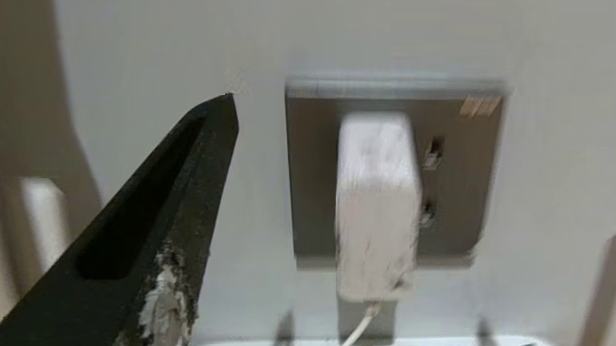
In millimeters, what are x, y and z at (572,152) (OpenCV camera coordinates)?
(126, -9, 256)

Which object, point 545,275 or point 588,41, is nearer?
point 588,41

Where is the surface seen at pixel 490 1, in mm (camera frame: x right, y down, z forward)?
(76, -72, 226)

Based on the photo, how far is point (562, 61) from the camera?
0.776ft

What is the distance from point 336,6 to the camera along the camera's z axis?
23.2cm

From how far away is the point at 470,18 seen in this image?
0.230 metres

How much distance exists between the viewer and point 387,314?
1.035 ft

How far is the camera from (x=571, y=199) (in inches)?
10.57

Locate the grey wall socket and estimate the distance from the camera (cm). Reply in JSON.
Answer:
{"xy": [465, 181], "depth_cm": 25.1}

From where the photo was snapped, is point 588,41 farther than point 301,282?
No

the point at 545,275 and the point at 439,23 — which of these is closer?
the point at 439,23

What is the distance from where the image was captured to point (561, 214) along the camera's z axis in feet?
0.897

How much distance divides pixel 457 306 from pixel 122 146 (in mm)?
189

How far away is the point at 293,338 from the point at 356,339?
1.46 inches

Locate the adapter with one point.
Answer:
(375, 203)

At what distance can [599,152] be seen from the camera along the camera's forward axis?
25.5cm

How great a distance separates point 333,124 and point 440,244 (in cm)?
8.4

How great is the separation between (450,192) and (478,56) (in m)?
0.063

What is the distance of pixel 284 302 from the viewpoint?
31.2 centimetres
